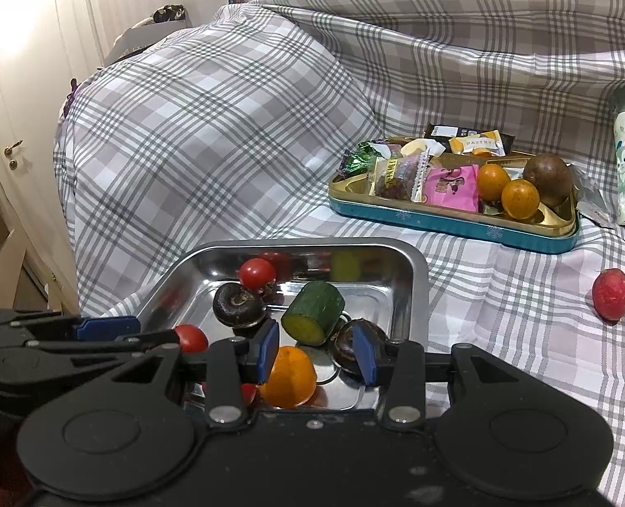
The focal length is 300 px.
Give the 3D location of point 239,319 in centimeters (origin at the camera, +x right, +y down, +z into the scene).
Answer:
(-5.9, 5.3, 23.9)

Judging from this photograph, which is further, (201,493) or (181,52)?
(181,52)

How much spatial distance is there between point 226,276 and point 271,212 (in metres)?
0.117

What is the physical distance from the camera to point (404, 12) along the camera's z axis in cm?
33.9

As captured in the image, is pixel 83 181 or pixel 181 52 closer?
pixel 83 181

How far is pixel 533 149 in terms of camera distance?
35.1cm

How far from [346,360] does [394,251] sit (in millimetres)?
103

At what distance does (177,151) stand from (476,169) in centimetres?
35.2

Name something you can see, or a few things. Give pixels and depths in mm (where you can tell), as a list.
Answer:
- red fruit (612, 295)
- orange (289, 377): 169 mm
- steel tray (309, 242): 280 mm

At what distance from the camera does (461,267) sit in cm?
25.3

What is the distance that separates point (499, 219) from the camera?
246mm

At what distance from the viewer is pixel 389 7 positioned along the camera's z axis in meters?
0.342

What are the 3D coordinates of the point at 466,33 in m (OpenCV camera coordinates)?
(0.228, -0.329, 0.323)

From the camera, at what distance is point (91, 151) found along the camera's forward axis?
0.307 metres

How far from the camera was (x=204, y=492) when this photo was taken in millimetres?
35

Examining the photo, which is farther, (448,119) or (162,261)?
(448,119)

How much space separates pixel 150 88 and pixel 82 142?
4.84 inches

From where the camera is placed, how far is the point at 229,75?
0.382 meters
